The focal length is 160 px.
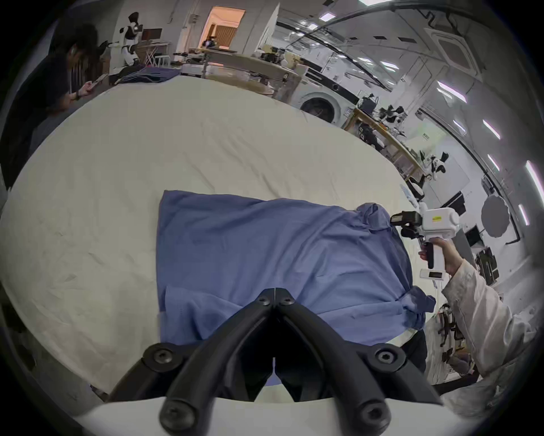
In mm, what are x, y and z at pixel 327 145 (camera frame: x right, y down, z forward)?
(238, -314, 621)

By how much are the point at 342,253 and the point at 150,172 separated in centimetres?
39.7

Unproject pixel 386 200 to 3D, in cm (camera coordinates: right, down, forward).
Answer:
(49.1, -7.6, 58.1)

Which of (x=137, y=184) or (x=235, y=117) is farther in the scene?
(x=235, y=117)

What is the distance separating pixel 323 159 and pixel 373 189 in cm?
26.2

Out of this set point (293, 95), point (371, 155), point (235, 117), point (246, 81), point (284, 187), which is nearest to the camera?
point (284, 187)

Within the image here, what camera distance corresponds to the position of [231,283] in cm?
19.8

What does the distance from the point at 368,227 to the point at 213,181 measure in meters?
0.39

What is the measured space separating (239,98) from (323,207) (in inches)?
23.95

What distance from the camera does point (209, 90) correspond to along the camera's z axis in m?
0.53

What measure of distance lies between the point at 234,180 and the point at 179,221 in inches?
5.11

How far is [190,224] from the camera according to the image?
216mm

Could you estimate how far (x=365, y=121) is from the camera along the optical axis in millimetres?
1318

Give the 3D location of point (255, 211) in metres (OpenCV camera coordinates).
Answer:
(-0.029, -0.011, 0.272)

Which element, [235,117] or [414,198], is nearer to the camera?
[235,117]

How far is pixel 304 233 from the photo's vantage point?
290 mm

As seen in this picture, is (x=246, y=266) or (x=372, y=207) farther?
(x=372, y=207)

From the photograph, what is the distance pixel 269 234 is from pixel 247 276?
8.0 cm

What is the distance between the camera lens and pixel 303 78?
1.01 m

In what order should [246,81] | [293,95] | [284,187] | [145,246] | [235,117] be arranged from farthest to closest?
[246,81] > [293,95] > [235,117] > [284,187] > [145,246]

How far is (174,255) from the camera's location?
0.18m

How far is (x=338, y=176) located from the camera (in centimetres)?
49.2

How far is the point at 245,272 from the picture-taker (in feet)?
0.70
